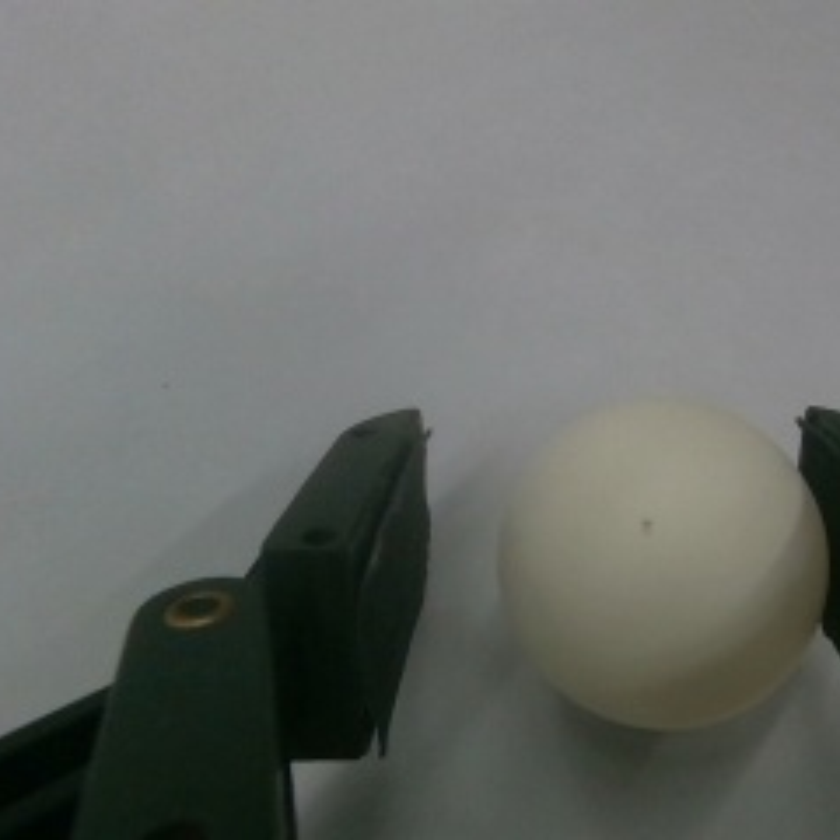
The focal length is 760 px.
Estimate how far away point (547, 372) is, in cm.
13.7
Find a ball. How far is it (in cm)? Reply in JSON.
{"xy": [663, 565], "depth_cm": 8.1}
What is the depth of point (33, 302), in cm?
13.1
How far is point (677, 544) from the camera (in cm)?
8.2
